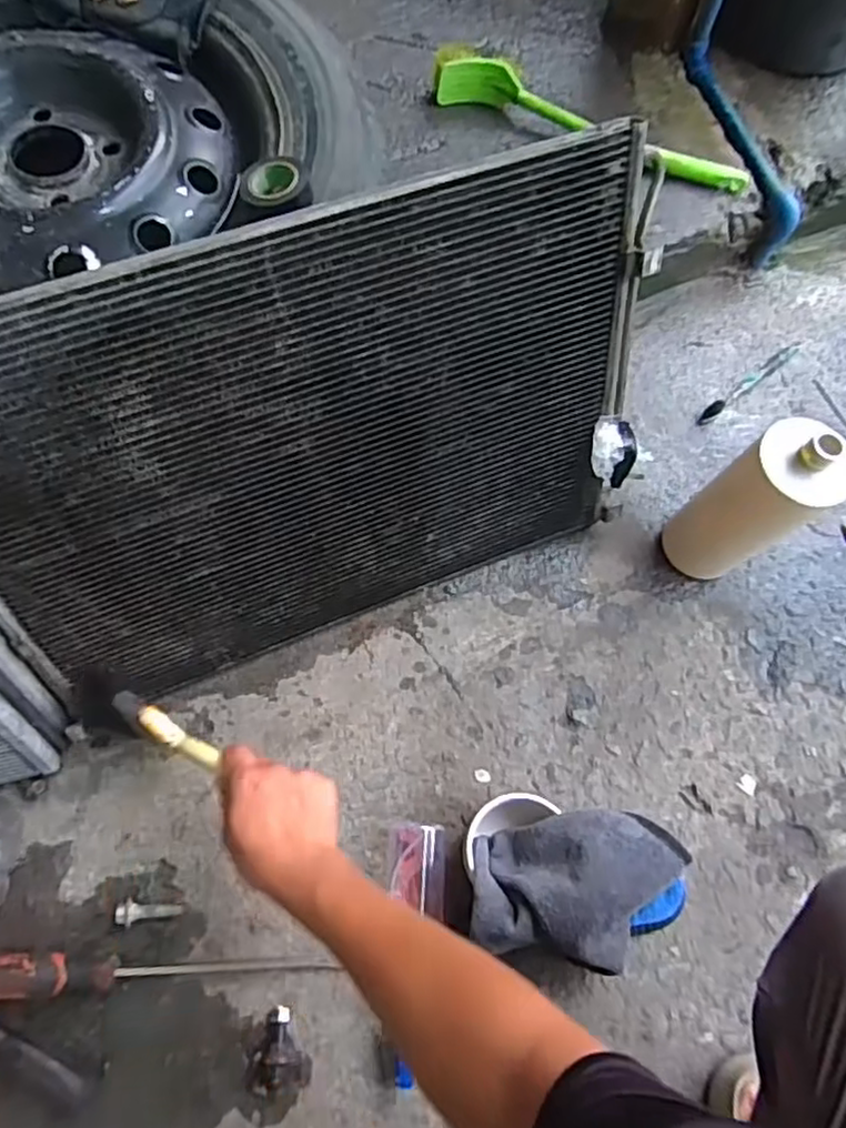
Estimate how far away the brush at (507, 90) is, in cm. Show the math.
Edges: (434, 72), (745, 170)
Real span across the view ≈ 37.7 cm
Span in pixels = √((745 - 434)² + (170 - 72)²) = 326 px
Focal length ≈ 700 px
Distance from the camera = focal length × real span / span in pixels = 700 × 37.7 / 326 = 81.0 cm
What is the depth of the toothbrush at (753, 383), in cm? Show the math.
Edges: (696, 424), (799, 344)
Real span across the view ≈ 15.3 cm
Span in pixels = √((799 - 696)² + (424 - 344)²) = 130 px
Distance from the camera = focal length × real span / span in pixels = 700 × 15.3 / 130 = 82.4 cm
